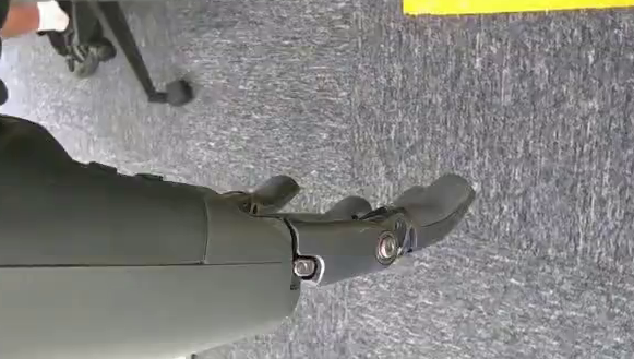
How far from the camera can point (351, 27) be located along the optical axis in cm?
70.1

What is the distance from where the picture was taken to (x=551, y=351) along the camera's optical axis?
59.5 cm

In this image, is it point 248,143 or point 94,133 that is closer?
point 248,143

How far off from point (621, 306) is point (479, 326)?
0.622 feet

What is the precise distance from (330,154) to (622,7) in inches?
18.03

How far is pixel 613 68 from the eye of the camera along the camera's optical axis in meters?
0.478

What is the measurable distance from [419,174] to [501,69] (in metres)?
0.187

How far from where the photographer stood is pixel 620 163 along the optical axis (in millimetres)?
494

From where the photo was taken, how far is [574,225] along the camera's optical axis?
541 mm

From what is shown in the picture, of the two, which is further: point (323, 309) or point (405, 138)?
point (323, 309)

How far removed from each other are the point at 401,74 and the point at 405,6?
94 mm

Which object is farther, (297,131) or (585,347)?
(297,131)

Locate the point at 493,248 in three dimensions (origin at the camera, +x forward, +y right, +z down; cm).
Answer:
(61.7, 23.5, 9.1)

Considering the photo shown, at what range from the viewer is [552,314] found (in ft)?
1.913

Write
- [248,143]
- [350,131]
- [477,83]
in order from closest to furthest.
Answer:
[477,83]
[350,131]
[248,143]

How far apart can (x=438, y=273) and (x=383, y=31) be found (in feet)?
1.180

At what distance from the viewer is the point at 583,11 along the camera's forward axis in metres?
0.486

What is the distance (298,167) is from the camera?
84.2 centimetres

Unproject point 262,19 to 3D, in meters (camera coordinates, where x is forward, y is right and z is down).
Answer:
(0.829, -0.096, -0.285)

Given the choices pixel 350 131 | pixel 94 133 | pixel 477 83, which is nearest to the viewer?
pixel 477 83

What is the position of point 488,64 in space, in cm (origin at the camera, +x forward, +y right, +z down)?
(56.9, 21.4, -14.3)

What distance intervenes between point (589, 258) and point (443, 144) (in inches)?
8.84

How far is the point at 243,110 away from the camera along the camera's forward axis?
915mm
